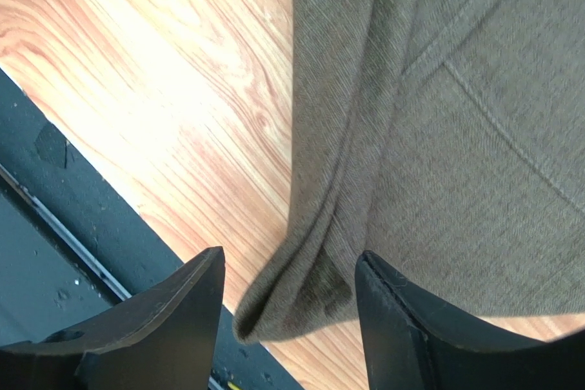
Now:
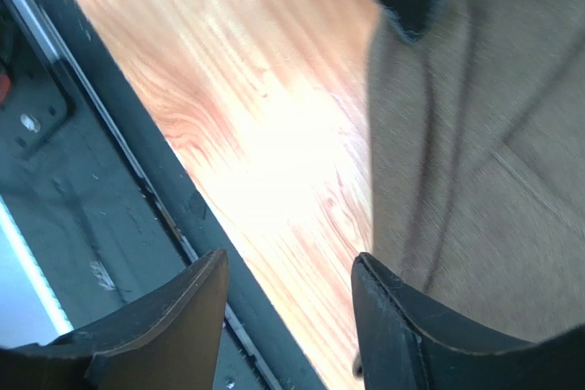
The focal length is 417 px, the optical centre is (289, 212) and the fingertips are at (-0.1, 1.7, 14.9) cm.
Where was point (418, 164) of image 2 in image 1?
[359, 64]
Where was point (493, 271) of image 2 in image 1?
[433, 207]
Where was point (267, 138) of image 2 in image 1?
[152, 31]
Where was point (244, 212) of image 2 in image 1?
[130, 148]
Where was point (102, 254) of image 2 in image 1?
out of view
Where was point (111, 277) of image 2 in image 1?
out of view
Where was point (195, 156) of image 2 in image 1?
[37, 66]
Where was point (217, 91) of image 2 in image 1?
out of view
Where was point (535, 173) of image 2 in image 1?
[490, 88]
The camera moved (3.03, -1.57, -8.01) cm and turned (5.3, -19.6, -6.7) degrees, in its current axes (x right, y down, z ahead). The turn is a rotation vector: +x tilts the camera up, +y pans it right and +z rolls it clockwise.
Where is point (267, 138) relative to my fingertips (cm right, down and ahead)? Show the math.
Match in image 1: (152, 31)
Lens distortion: small
Corrected for the turn = (152, 31) rotated by (-5.3, 19.6, 6.7) degrees = (319, 76)
Disparity in y = 76 - 138 = -62 px
Pixels from centre = 76 - 212 = -136 px
Depth = (focal length * move down - pixels from centre * move ahead) / disparity = (417 * (-1.57) - (-136) * (-8.01)) / (-62) = (-654.69 - 1089.36) / (-62) = -1744.05 / (-62) = 28.1 cm
Right of the camera = (x - centre x) * depth / focal length = (267 - 289) * 28.1 / 417 = -1.5 cm
Down from the camera = (y - centre y) * depth / focal length = (138 - 212) * 28.1 / 417 = -5.0 cm
From the fingertips = (right, down, depth) - fingertips = (-1.5, -5.0, 28.1) - (-0.1, 1.7, 14.9) = (-1.4, -6.7, 13.2) cm
Is that point where the fingertips would close? no
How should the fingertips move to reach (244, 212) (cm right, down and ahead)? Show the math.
Match in image 1: (130, 148)
Lens distortion: small
Corrected for the turn = (130, 148) rotated by (-5.3, 19.6, 6.7) degrees = (286, 181)
Disparity in x = 286 - 244 = 42 px
Pixels from centre = 286 - 289 = -3 px
Depth = (focal length * move right - pixels from centre * move ahead) / disparity = (417 * 3.03 - (-3) * (-8.01)) / 42 = (1263.51 - 24.03) / 42 = 1239.48 / 42 = 29.5 cm
Right of the camera = (x - centre x) * depth / focal length = (244 - 289) * 29.5 / 417 = -3.2 cm
Down from the camera = (y - centre y) * depth / focal length = (212 - 212) * 29.5 / 417 = 0.0 cm
From the fingertips = (right, down, depth) - fingertips = (-3.2, 0.0, 29.5) - (-0.1, 1.7, 14.9) = (-3.1, -1.7, 14.6) cm
Is that point where the fingertips would close? no
